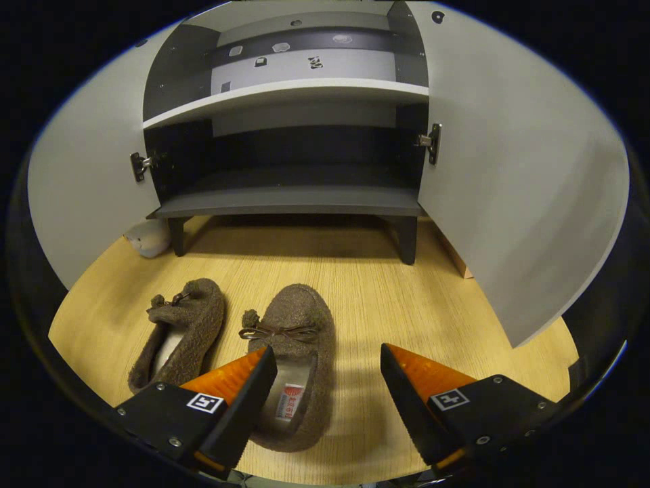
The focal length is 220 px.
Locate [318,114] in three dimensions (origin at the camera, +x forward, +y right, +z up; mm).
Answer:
(477, -17, 387)

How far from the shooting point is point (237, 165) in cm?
56.2

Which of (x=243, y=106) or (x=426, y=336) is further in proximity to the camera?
(x=243, y=106)

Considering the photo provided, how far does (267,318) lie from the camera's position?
0.731ft

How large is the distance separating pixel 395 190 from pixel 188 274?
0.427m

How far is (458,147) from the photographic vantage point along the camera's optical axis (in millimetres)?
176

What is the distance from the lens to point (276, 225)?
0.510 m

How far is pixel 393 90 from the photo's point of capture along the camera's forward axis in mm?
204

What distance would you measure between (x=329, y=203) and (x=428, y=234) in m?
0.292

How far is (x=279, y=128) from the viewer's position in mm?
504

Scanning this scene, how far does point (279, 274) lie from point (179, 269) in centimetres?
22.3

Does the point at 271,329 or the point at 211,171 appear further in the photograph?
the point at 211,171

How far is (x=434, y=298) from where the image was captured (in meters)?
0.308

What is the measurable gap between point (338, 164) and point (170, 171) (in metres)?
0.407

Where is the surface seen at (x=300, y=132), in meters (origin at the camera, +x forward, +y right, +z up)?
(0.510, -0.065, 0.341)

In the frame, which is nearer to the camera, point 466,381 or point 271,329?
point 466,381

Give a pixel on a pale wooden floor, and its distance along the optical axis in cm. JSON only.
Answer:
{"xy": [405, 297], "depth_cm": 31.4}

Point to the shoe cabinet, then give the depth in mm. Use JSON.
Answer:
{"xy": [287, 200], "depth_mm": 319}

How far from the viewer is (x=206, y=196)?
14.07 inches
